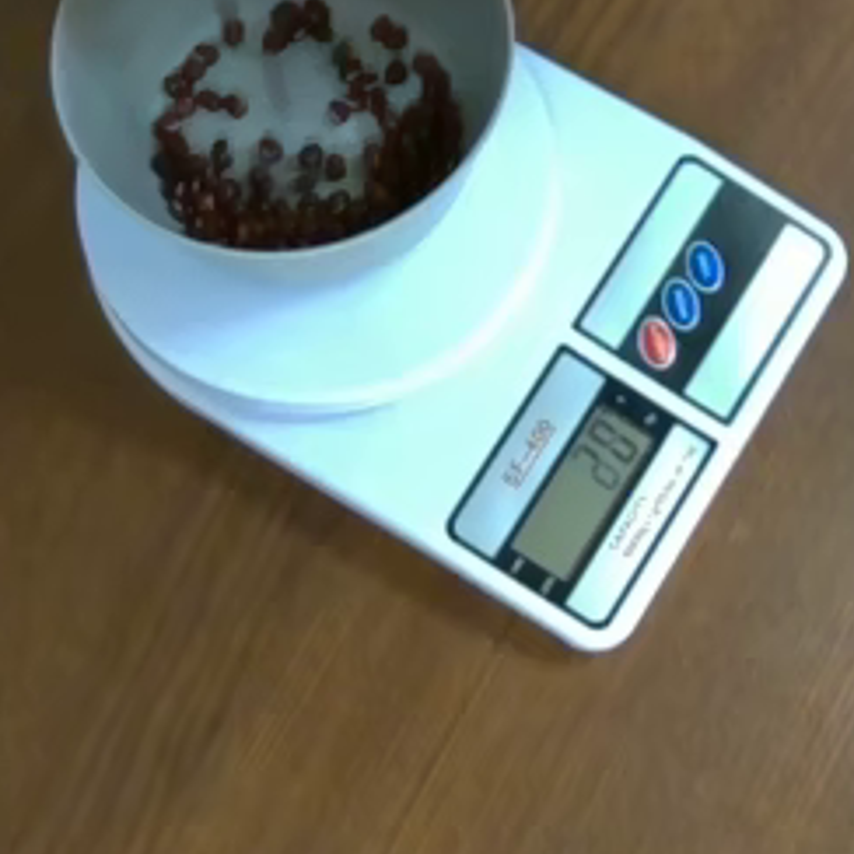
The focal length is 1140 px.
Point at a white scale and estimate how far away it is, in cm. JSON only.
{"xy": [516, 386], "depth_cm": 33.8}
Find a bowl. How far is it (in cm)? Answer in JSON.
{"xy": [120, 54], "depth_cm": 31.7}
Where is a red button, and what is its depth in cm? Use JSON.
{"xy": [656, 337], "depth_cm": 34.4}
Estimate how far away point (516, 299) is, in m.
0.336
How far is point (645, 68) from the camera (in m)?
0.382
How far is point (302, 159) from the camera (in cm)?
33.2
